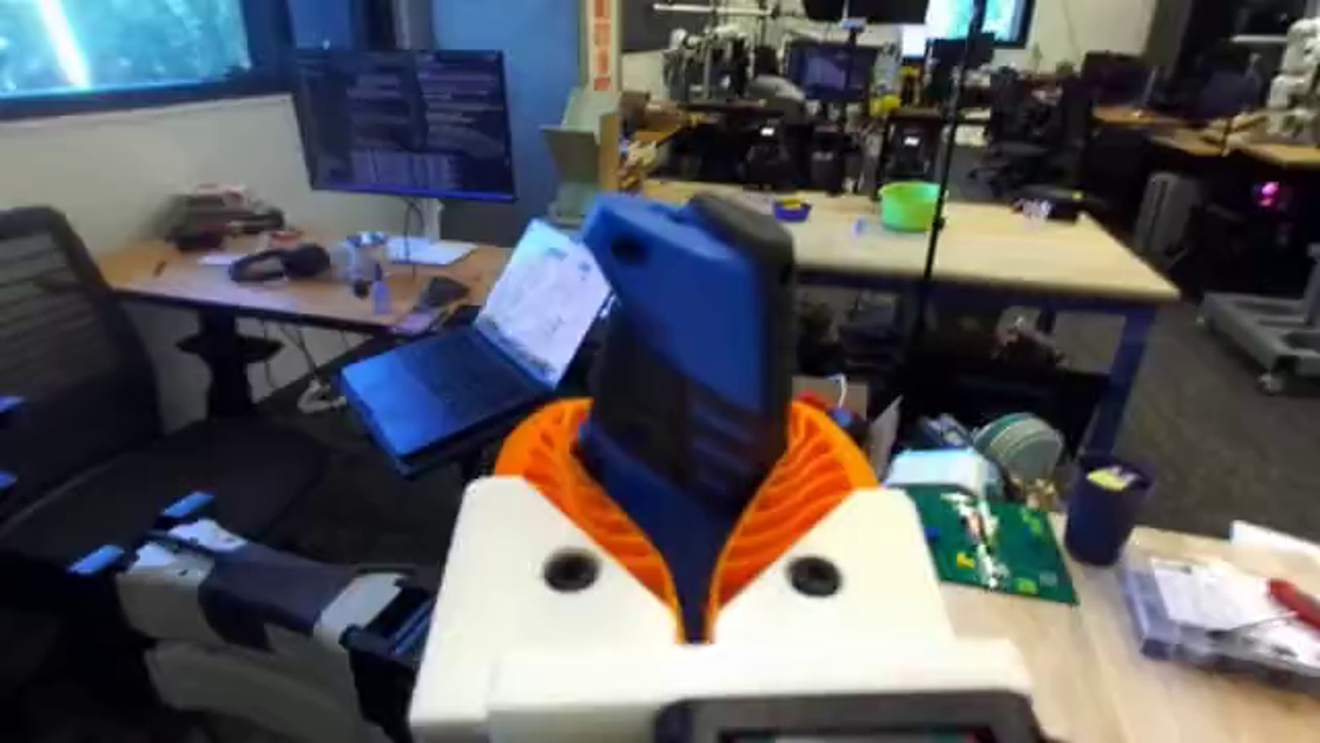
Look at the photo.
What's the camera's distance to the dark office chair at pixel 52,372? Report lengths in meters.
1.611

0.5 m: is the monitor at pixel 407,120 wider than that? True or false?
False.

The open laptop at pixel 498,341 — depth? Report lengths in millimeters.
1263

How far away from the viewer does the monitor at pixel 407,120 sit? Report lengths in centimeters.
196.2

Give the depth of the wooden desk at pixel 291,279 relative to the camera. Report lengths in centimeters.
189.9

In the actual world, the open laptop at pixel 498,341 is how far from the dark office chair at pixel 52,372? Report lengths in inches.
42.9

